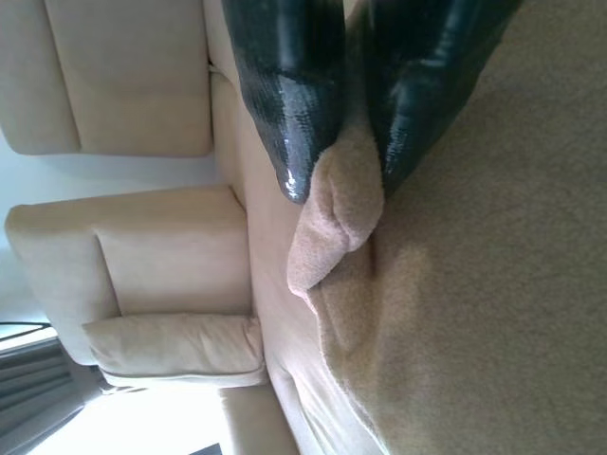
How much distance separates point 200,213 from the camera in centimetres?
90.4

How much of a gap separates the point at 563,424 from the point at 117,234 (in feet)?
3.076

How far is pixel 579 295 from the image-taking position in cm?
7.6

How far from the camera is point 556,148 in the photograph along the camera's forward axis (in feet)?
0.255

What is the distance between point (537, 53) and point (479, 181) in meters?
0.028

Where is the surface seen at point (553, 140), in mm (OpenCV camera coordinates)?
(51, -17, 78)

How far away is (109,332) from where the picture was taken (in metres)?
0.999

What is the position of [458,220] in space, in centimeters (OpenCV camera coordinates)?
(3.6, -0.1, 8.8)

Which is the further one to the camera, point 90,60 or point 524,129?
point 90,60

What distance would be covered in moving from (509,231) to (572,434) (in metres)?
0.044

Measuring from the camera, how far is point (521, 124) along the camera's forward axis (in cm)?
8.1

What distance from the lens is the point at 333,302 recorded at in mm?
113

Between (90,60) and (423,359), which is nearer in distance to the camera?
(423,359)

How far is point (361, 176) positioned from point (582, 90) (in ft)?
0.159

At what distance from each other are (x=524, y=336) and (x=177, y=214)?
0.884m

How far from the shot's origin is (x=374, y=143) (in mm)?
68

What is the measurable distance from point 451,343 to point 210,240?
2.797 feet

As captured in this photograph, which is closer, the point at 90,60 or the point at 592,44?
the point at 592,44

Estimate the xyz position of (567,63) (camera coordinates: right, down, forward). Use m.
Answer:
(0.052, -0.032, 0.076)

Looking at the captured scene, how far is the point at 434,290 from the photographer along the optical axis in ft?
0.304

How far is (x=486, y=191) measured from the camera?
0.085 m
